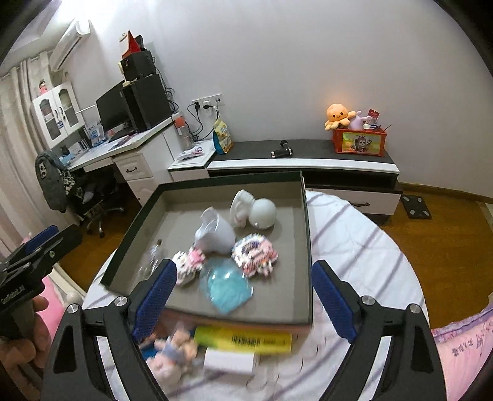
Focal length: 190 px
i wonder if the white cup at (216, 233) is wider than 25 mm Yes.
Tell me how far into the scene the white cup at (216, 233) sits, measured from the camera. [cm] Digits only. 24.0
